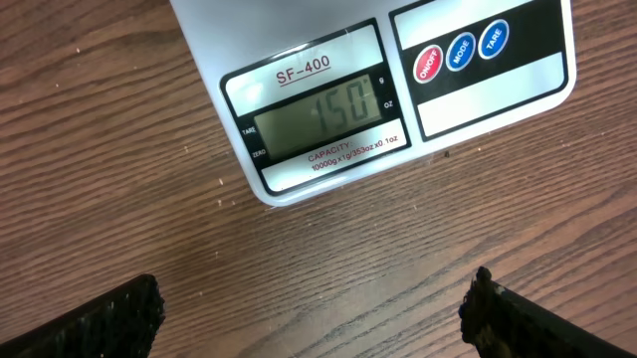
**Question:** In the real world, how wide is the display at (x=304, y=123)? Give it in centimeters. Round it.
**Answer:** 2 cm

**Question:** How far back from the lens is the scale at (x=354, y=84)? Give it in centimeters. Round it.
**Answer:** 14 cm

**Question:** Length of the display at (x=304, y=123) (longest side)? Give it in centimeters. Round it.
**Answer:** 5 cm

